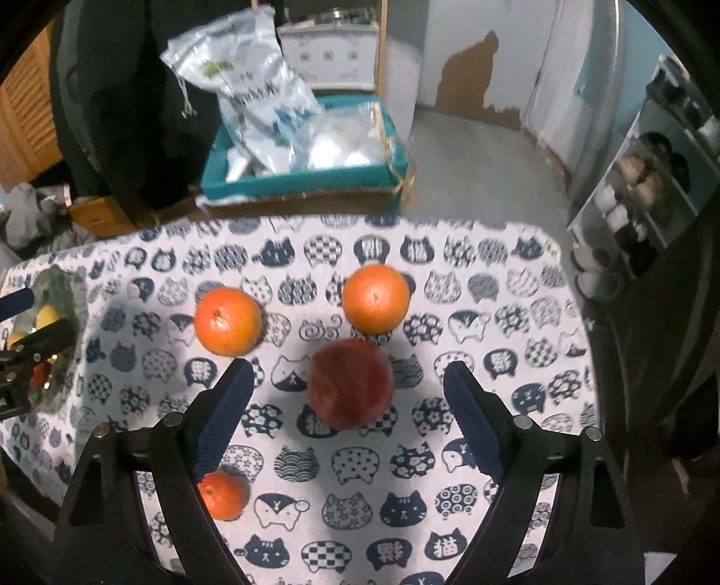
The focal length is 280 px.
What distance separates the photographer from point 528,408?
0.219 meters

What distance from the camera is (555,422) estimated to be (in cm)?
20.1

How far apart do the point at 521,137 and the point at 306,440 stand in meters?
1.797

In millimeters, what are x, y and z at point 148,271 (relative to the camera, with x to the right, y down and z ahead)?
(-252, -25, 284)

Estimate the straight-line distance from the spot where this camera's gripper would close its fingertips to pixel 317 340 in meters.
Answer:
0.145

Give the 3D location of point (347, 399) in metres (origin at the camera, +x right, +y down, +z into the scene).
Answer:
(0.000, 0.077, 0.188)

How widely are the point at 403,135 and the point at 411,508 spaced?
1143 mm

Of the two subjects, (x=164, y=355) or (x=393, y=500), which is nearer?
(x=393, y=500)

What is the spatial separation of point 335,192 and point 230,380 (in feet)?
1.312

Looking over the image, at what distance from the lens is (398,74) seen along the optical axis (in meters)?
0.740

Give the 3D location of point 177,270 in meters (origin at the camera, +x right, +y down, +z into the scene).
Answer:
(-0.207, -0.025, 0.291)

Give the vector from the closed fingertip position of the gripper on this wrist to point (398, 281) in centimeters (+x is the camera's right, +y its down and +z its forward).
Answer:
(4.3, -4.5, 11.1)

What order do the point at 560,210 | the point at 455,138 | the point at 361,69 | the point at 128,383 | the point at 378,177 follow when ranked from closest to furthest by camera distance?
the point at 128,383
the point at 378,177
the point at 361,69
the point at 560,210
the point at 455,138

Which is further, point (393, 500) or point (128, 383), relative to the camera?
point (128, 383)

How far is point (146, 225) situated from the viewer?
771 millimetres

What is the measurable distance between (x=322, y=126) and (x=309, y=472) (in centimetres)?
48.5

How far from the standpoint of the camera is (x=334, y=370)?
19.7 centimetres

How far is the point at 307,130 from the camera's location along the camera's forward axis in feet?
1.375

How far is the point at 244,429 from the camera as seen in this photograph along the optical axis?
22.5 cm

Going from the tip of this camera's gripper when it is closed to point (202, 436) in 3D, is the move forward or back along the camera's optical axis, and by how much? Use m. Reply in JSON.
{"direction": "back", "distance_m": 0.064}

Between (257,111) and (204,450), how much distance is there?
1.587 ft

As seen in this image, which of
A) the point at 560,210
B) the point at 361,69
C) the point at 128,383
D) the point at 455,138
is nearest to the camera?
the point at 128,383

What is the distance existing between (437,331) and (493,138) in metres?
1.416

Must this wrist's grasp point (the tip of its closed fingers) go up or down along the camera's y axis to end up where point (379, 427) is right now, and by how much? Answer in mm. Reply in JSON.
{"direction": "down", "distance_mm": 87}

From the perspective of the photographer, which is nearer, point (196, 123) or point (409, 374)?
point (409, 374)

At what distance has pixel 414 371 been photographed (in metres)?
0.255

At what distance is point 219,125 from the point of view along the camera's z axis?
0.469 metres
